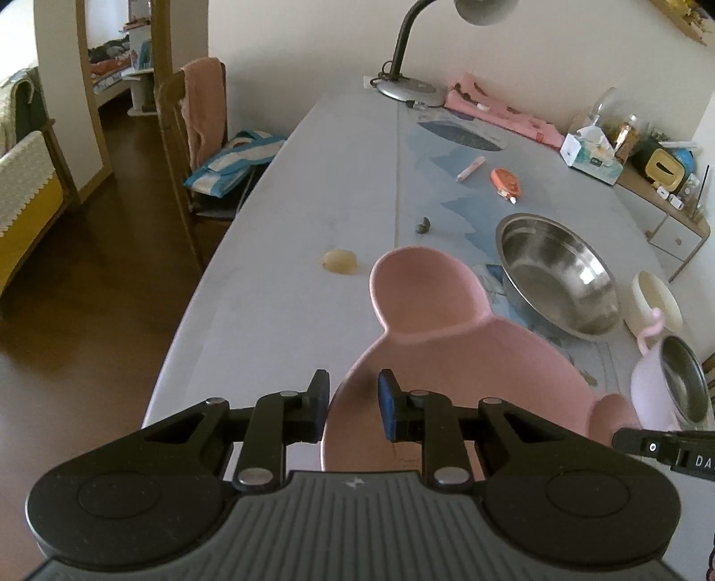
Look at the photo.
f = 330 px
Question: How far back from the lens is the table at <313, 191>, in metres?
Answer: Approx. 0.43 metres.

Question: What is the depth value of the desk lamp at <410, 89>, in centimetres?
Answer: Approx. 73 centimetres.

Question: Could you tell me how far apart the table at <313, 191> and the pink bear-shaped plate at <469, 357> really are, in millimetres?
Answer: Approx. 324 millimetres.

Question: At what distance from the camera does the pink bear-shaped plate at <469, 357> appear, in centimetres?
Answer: Approx. 18 centimetres.

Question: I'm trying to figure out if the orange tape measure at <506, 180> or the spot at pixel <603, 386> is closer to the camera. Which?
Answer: The spot at pixel <603, 386>.

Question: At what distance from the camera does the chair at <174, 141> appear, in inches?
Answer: Approx. 27 inches.

